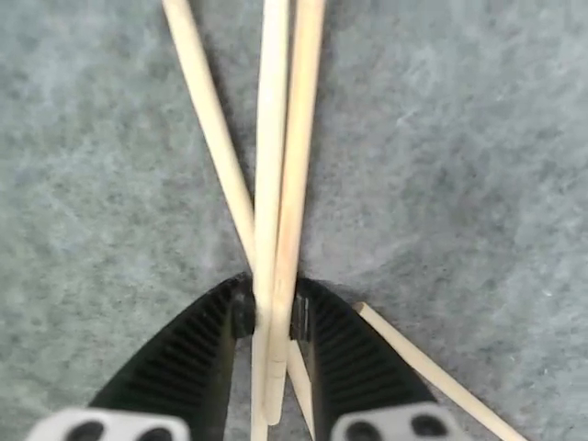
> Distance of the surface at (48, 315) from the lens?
about 14.2 centimetres
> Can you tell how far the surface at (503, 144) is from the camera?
about 13.1 centimetres
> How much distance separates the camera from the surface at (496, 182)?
about 13.7 centimetres
